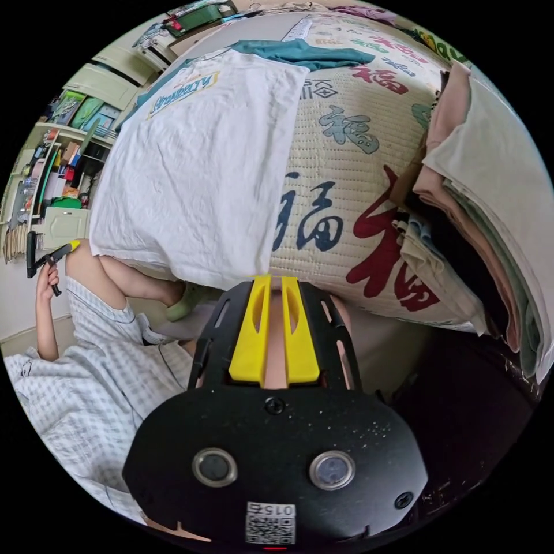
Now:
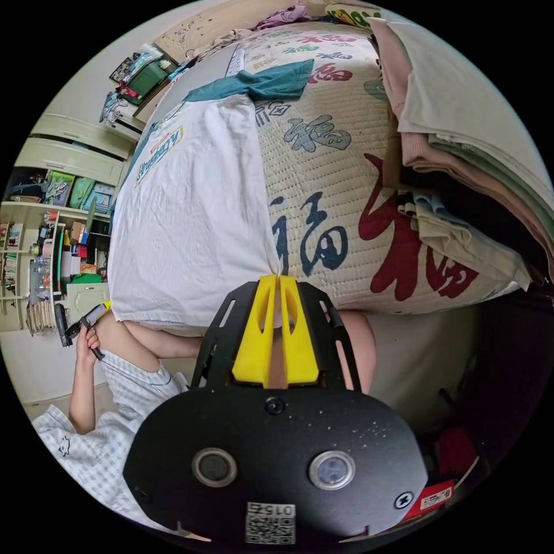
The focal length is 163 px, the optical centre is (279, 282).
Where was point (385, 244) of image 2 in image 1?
[371, 246]
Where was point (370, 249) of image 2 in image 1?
[357, 245]
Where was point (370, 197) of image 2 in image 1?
[373, 203]
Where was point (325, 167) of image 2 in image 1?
[345, 162]
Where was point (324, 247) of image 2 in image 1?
[320, 230]
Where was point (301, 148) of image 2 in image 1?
[332, 136]
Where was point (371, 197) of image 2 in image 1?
[374, 204]
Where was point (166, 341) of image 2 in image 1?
[136, 280]
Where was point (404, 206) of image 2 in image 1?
[398, 222]
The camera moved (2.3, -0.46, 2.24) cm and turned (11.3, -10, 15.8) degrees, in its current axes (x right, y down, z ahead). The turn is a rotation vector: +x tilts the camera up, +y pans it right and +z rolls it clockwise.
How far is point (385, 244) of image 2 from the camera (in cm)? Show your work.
Match in image 1: (371, 246)
Lens distortion: too large to triangulate
Estimated depth ~ 17.0 cm
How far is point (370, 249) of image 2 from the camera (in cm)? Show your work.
Match in image 1: (357, 245)
Lens distortion: too large to triangulate
Estimated depth ~ 17.7 cm
